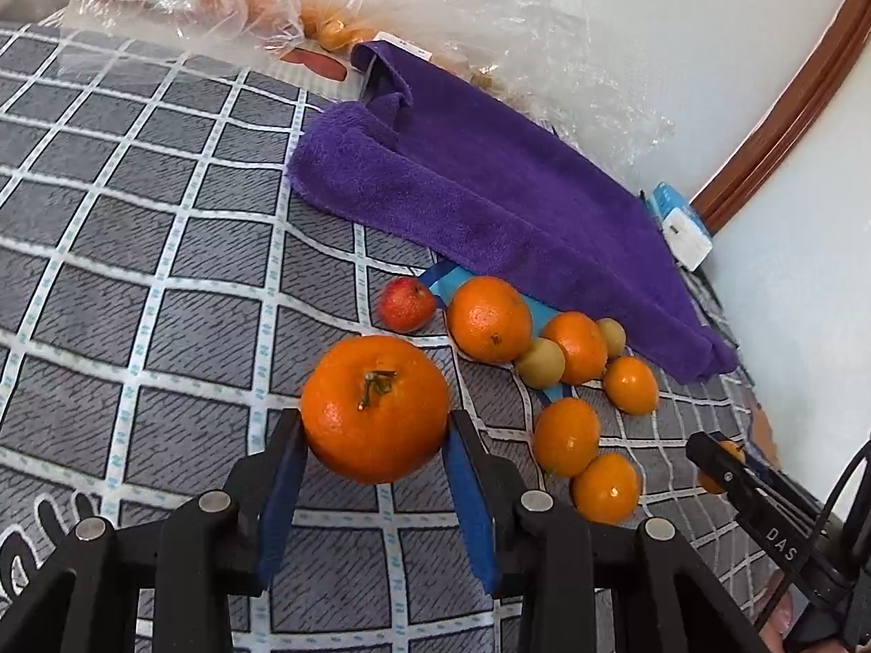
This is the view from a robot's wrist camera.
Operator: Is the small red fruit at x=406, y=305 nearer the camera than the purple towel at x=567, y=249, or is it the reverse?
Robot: small red fruit
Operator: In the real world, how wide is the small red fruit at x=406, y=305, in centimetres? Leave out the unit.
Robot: 2.4
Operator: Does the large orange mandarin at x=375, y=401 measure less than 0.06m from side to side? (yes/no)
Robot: yes
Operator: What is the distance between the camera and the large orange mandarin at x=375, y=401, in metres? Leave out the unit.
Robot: 0.097
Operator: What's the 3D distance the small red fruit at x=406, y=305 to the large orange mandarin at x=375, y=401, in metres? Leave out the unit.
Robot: 0.078
